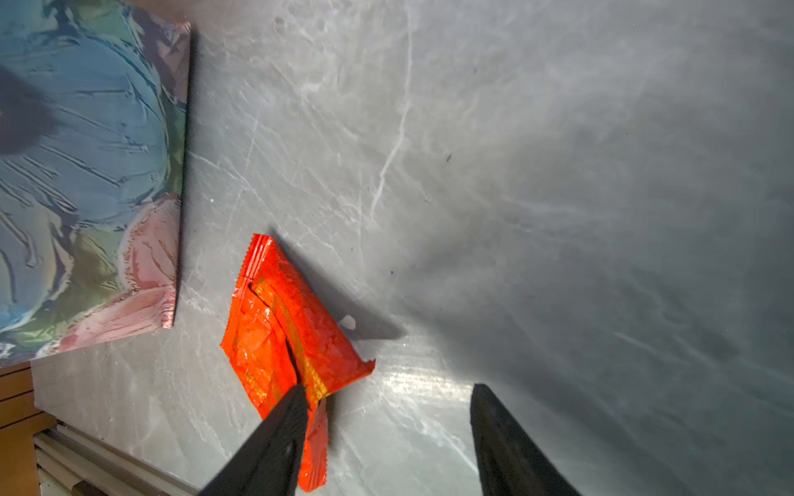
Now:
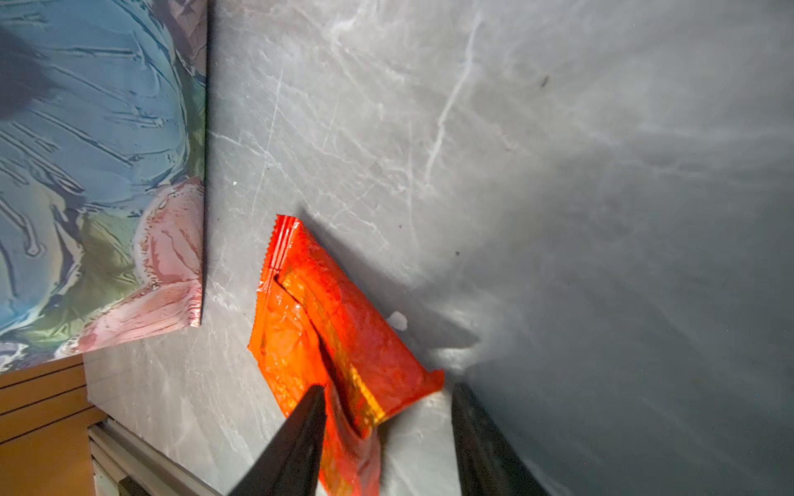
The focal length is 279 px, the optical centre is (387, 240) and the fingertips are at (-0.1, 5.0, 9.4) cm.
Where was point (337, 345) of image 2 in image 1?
[297, 341]
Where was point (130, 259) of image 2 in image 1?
[113, 268]
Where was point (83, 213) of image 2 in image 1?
[76, 229]
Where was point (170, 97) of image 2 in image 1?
[156, 126]
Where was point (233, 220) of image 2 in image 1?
[209, 233]
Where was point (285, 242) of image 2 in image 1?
[259, 256]
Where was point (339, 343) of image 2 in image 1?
[298, 339]
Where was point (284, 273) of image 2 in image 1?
[257, 281]
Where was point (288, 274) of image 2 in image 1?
[260, 283]
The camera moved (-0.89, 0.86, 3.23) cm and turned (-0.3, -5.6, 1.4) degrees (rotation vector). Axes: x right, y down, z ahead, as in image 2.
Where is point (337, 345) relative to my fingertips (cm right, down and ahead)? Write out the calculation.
Same point in image 1: (297, 341)
Lens distortion: small
Corrected for the turn = (297, 341) rotated by (0.3, 5.6, -1.4) degrees = (329, 339)
Parallax in x = 329 - 337 = -8 px, too small to triangulate
Estimated depth ~ 10.0 cm
Right of the camera ~ -1.8 cm
Down from the camera ~ 3.5 cm
From the fingertips = (right, down, depth) - fingertips = (-1.8, 3.5, 10.0) - (-0.1, 5.0, 9.4) = (-1.7, -1.5, 0.6) cm
Between the fingers? maybe
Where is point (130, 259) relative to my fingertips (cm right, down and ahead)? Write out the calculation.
Same point in image 1: (113, 268)
Lens distortion: small
Corrected for the turn = (113, 268) rotated by (0.3, 5.6, -1.4) degrees = (163, 270)
Parallax in x = 163 - 130 = 33 px
Pixels from centre = 163 - 387 = -224 px
Depth = (focal length * move right - pixels from centre * move ahead) / parallax = (279 * (-0.89) - (-224) * 3.23) / 33 = (-248.31 - (-723.52)) / 33 = 475.21 / 33 = 14.4 cm
Right of the camera = (x - centre x) * depth / focal length = (130 - 387) * 14.4 / 279 = -13.3 cm
Down from the camera = (y - centre y) * depth / focal length = (259 - 240) * 14.4 / 279 = 1.0 cm
From the fingertips = (right, down, depth) - fingertips = (-13.3, 1.0, 14.4) - (-0.1, 5.0, 9.4) = (-13.2, -4.0, 5.0) cm
Between the fingers? no
